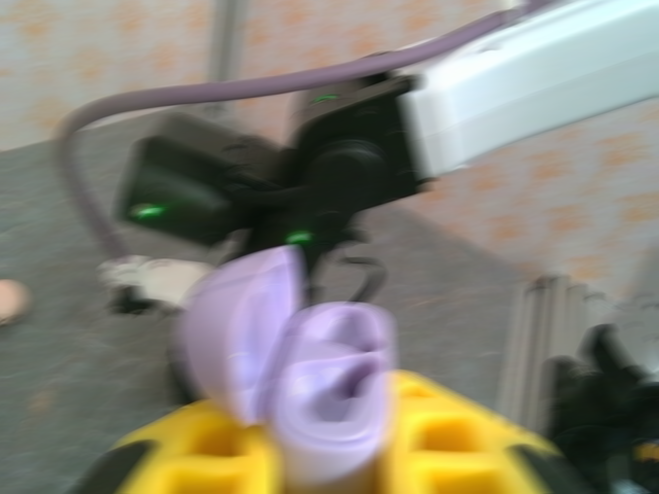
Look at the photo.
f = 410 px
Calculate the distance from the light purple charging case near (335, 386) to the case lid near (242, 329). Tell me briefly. Estimated: 2.1 centimetres.
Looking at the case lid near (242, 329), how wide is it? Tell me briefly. Best guess: 2.3 centimetres.
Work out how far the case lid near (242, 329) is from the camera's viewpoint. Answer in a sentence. It's about 6.8 centimetres away.
